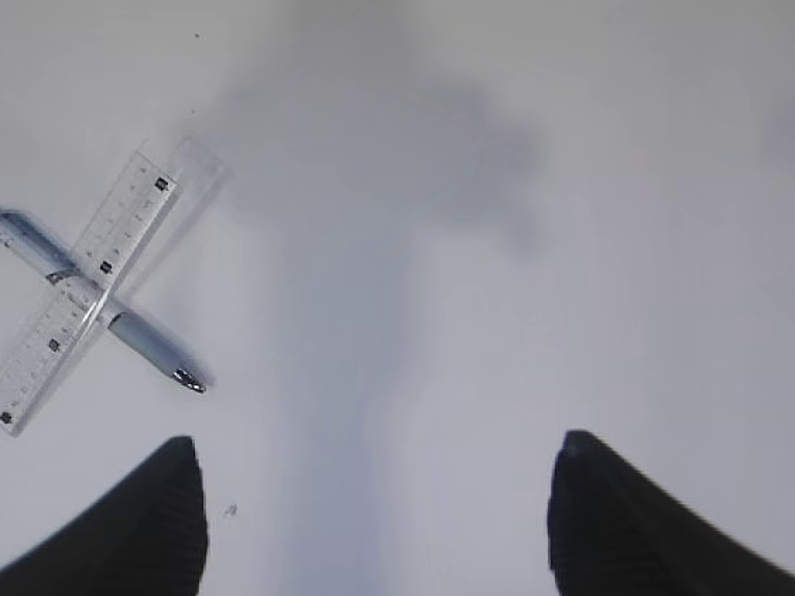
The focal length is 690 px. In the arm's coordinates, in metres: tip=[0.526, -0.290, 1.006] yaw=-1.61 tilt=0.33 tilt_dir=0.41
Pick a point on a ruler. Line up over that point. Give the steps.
Ruler: at (141, 197)
Where the gripper would land: (427, 304)
Error right in the picture: about -0.133 m
Error up in the picture: about 0.050 m
Picture right, in the arm's axes = (cos(yaw), sin(yaw)) = (cos(-1.61), sin(-1.61)) = (-0.039, -0.999)
Picture up, in the arm's axes = (-sin(yaw), cos(yaw)) = (0.999, -0.039)
Move = error right * picture right + error up * picture up = -0.133 * (-0.039, -0.999) + 0.050 * (0.999, -0.039) = (0.055, 0.131) m
New position = tip + move = (0.526, -0.290) + (0.055, 0.131) = (0.581, -0.159) m
Distance to move = sqrt(0.055^2 + 0.131^2) = 0.142 m
Already lined up (within 0.02 m)? 0.142 >= 0.02, so no
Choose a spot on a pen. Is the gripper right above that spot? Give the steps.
Pen: at (13, 228)
Where the gripper would land: (427, 304)
Error right in the picture: about -0.206 m
Error up in the picture: about 0.035 m
Picture right, in the arm's axes = (cos(yaw), sin(yaw)) = (cos(-1.61), sin(-1.61)) = (-0.039, -0.999)
Picture up, in the arm's axes = (-sin(yaw), cos(yaw)) = (0.999, -0.039)
Move = error right * picture right + error up * picture up = -0.206 * (-0.039, -0.999) + 0.035 * (0.999, -0.039) = (0.043, 0.204) m
New position = tip + move = (0.526, -0.290) + (0.043, 0.204) = (0.569, -0.086) m
Distance to move = sqrt(0.043^2 + 0.204^2) = 0.208 m
Lined up (within 0.02 m)? 0.208 >= 0.02, so no
